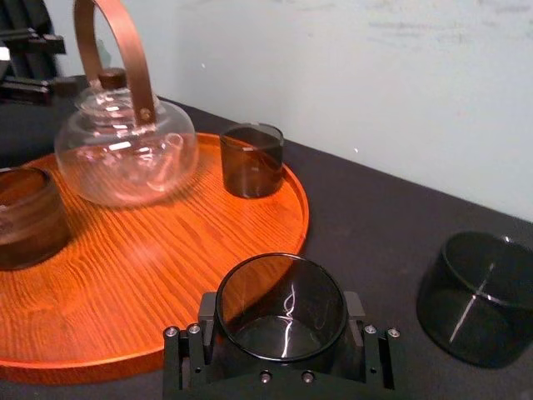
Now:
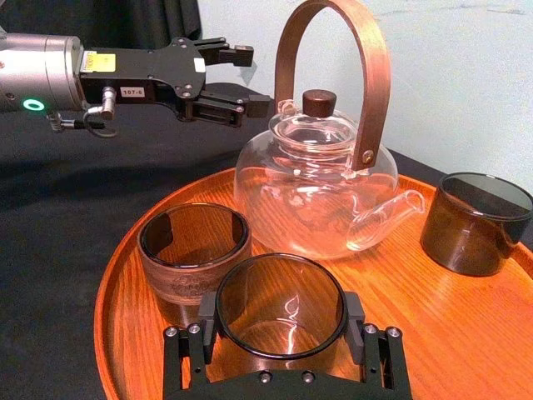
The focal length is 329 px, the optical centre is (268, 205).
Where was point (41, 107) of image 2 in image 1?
out of view
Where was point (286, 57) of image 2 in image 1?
[85, 43]
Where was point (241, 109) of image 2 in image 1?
[47, 90]
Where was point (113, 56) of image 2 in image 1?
out of view
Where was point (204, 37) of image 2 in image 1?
[56, 31]
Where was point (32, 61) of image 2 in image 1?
out of view
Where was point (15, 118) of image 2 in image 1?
out of view
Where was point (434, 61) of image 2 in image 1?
[241, 43]
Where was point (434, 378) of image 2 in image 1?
[205, 267]
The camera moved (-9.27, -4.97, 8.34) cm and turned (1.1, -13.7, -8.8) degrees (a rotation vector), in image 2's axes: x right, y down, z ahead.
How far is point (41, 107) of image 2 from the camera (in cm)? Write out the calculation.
Match in image 1: out of view, so can't triangulate
Estimated depth ≈ 25.6 cm
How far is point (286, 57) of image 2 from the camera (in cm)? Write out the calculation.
Match in image 1: (85, 43)
Lens distortion: small
Corrected for the turn = (85, 43) rotated by (-1.1, 13.7, 8.8) degrees = (201, 46)
Parallax in x = 201 − 286 = -85 px
Pixels from centre = 201 − 268 = -67 px
Depth = (focal length × move right − pixels from centre × move ahead) ÷ parallax = (329 × (-9.27) − (-67) × 8.34) ÷ (-85) = (-3049.83 − (-558.78)) ÷ (-85) = -2491.05 ÷ (-85) = 29.3 cm
